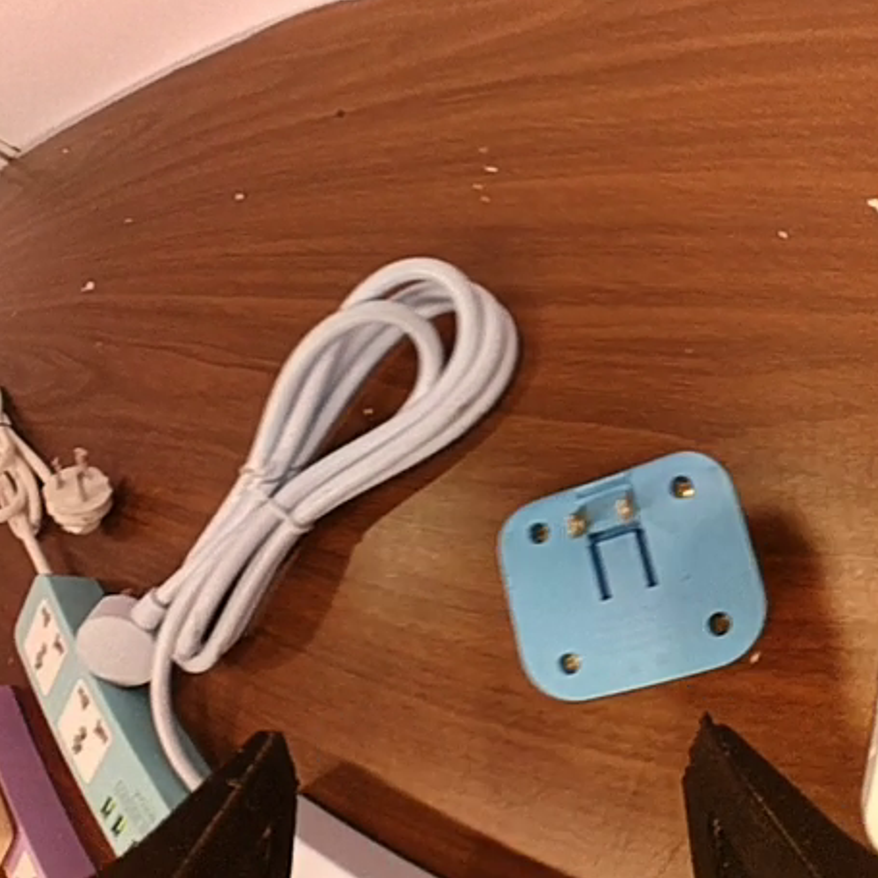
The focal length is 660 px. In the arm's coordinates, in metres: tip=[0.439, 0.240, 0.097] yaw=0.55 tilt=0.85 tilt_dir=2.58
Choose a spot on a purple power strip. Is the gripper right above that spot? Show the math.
Purple power strip: pixel (49, 855)
Going straight down, the gripper lands at: (631, 706)
Gap right in the picture: about -0.280 m
Gap up in the picture: about -0.111 m
Picture right, in the arm's axes = (cos(yaw), sin(yaw)) = (cos(0.55), sin(0.55)) = (0.853, 0.523)
Picture up, in the arm's axes = (-sin(yaw), cos(yaw)) = (-0.523, 0.853)
Move = gap right * picture right + gap up * picture up = -0.280 * (0.853, 0.523) + (-0.111) * (-0.523, 0.853) = (-0.181, -0.241) m
Goal = tip + move = (0.439, 0.240) + (-0.181, -0.241) = (0.258, -0.001) m
Length of the move = sqrt((-0.181)^2 + (-0.241)^2) = 0.301 m
Lined up (within 0.02 m)? 0.301 >= 0.02, so no
